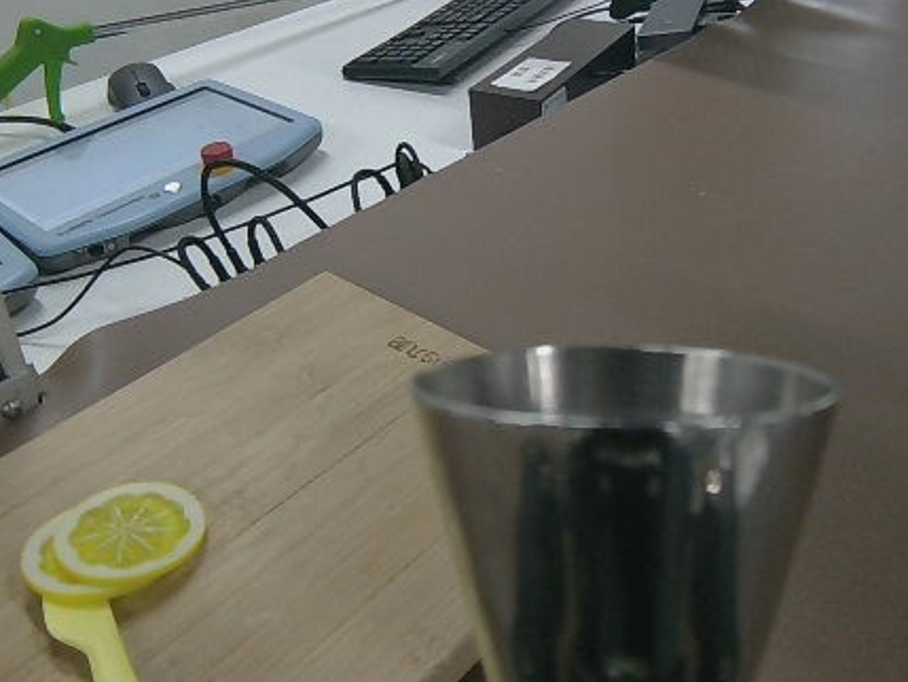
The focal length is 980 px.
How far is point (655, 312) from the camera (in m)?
0.556
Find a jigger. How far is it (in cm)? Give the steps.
Position in the image: (627, 488)
Endpoints: (447, 526), (798, 526)
Span in pixels = 798 - 447 = 351 px
True span ≈ 5.0 cm
Depth = focal length × true span / span in pixels = 980 × 5.0 / 351 = 14.0 cm
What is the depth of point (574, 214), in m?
0.658
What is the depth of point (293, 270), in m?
0.615
